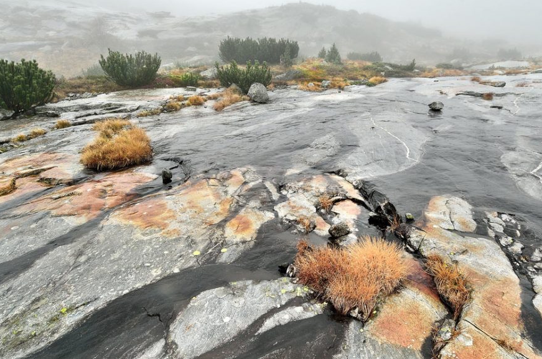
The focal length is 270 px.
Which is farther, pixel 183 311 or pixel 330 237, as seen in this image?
pixel 330 237

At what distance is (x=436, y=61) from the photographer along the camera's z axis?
240 feet

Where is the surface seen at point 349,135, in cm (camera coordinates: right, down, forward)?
(272, -152, 970)

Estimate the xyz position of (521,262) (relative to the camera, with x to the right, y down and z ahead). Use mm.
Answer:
(3639, 1216, 4128)

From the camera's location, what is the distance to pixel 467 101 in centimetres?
1532

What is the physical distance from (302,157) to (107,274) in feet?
19.2

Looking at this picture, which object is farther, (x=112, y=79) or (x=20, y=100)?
(x=112, y=79)

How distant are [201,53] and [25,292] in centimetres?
7357

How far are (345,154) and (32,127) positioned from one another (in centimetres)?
1302

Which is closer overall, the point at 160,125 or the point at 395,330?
the point at 395,330

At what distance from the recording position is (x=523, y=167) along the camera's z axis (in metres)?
7.22

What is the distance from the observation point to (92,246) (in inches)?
171

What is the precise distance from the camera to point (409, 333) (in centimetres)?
309

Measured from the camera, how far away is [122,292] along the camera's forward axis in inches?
140

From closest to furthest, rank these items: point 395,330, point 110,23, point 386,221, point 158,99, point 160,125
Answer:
1. point 395,330
2. point 386,221
3. point 160,125
4. point 158,99
5. point 110,23

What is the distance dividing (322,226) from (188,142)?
22.0 feet

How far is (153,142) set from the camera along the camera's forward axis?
9.89 metres

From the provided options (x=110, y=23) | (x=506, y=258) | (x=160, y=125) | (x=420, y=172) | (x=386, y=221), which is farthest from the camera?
(x=110, y=23)

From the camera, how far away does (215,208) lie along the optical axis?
5548 mm

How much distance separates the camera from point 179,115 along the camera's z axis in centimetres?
1378

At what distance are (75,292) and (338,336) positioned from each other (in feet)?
11.4

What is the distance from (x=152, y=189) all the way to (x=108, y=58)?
1740 centimetres

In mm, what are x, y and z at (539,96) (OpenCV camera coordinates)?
(14380, -4466, 15532)
